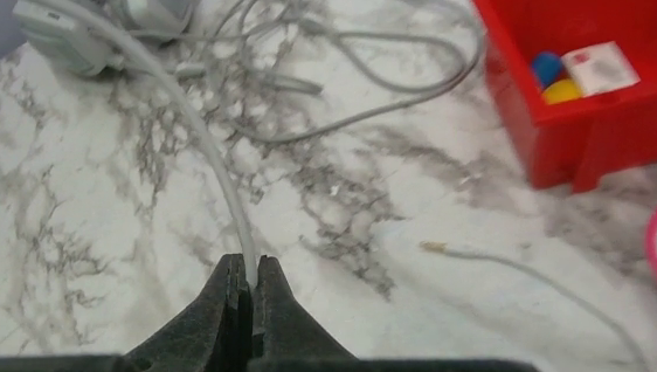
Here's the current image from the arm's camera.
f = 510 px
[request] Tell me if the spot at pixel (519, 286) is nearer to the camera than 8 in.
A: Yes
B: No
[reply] B
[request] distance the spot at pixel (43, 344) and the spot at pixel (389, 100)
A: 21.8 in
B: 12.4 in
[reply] B
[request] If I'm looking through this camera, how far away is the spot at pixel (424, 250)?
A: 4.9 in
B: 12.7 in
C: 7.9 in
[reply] B
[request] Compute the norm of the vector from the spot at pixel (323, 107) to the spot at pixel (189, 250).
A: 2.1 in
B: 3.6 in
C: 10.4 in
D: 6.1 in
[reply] D
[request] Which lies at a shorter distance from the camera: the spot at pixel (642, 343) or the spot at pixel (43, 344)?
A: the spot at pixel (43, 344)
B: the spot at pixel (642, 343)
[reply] B
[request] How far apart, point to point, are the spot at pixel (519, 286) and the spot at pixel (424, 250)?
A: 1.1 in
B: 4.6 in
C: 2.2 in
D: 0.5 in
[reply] C
